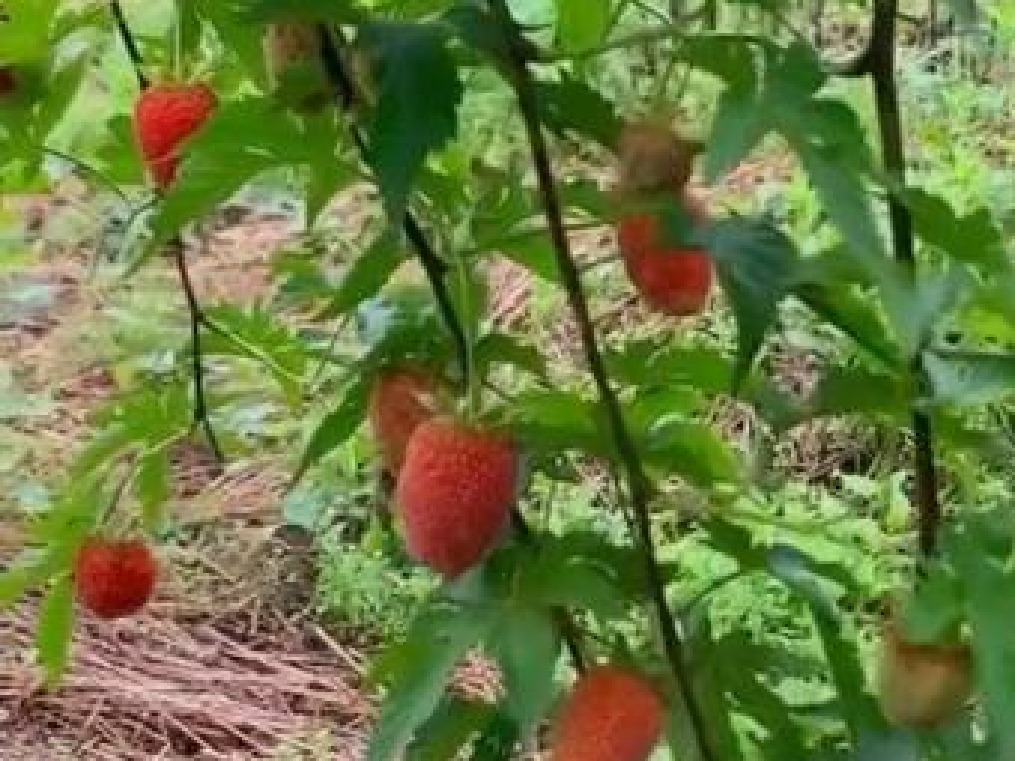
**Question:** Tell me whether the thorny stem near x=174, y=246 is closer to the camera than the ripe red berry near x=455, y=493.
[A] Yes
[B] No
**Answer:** B

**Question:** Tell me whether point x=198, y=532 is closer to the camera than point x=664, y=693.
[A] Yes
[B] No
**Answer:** B

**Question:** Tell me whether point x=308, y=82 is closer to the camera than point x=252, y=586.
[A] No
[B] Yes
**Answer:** B

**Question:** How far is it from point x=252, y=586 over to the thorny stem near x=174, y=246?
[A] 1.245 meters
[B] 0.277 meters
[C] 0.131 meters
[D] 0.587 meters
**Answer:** D

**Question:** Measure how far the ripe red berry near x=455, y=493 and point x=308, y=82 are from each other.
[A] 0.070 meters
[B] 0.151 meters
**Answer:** A

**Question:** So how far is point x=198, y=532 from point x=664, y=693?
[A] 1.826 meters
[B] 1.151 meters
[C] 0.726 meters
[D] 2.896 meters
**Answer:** C

